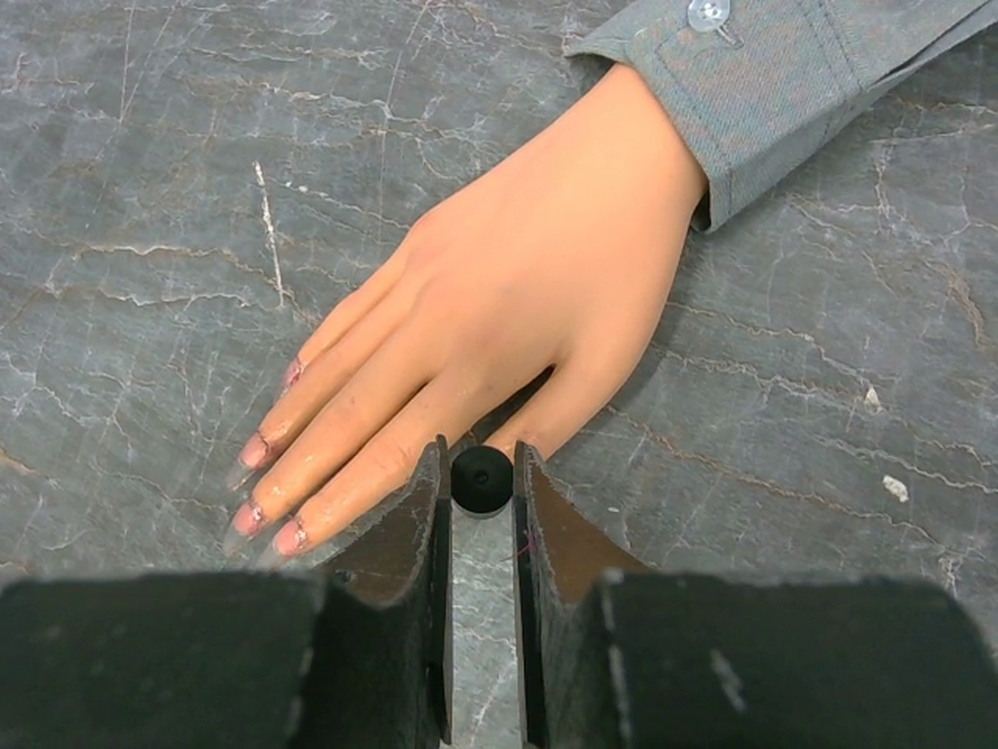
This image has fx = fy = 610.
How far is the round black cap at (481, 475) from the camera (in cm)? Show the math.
True size ≈ 1.5 cm
Edge pixels: (481, 445), (481, 517)
Size in pixels = 517 − 445 = 72 px
Depth = focal length × true size / size in pixels = 610 × 1.5 / 72 = 12.7 cm
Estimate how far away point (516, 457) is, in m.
0.134
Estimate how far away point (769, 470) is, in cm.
18.2
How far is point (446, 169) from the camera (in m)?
0.229
